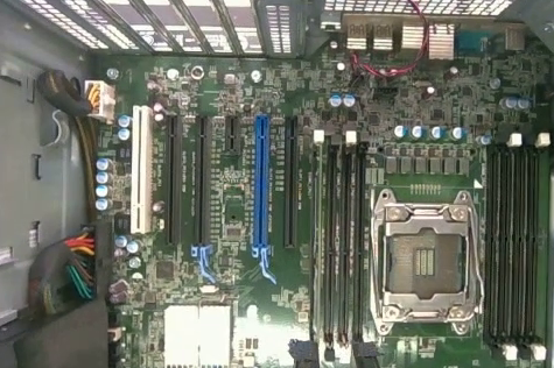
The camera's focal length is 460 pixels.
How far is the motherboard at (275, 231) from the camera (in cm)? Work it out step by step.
Physical size ≈ 31.0 cm
Edge pixels: (117, 237), (547, 223)
Apparent size = √((547 - 117)² + (237 - 223)²) = 430 px
Depth = focal length · physical size / apparent size = 460 · 31.0 / 430 = 33.2 cm
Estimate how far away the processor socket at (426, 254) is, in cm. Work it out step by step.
Physical size ≈ 8.5 cm
Edge pixels: (426, 203), (426, 322)
Apparent size = 322 - 203 = 119 px
Depth = focal length · physical size / apparent size = 460 · 8.5 / 119 = 32.9 cm
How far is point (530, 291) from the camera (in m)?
0.334
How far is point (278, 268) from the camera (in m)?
0.330
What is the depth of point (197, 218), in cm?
32.4
